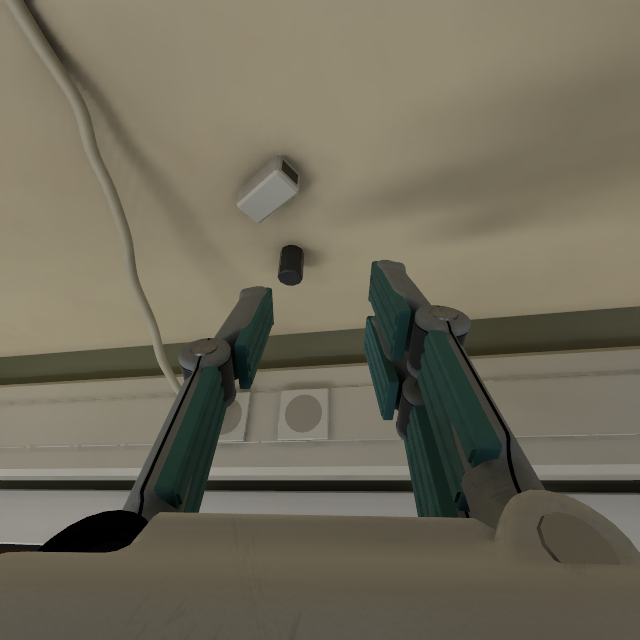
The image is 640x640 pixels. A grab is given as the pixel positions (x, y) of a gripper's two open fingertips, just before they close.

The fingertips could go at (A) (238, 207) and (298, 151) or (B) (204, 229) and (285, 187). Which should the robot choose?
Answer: A

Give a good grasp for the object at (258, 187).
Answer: [[241, 159], [293, 207]]

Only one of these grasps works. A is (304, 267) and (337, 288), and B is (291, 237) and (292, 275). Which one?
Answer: B

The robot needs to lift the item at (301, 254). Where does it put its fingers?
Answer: [[266, 254], [318, 260]]

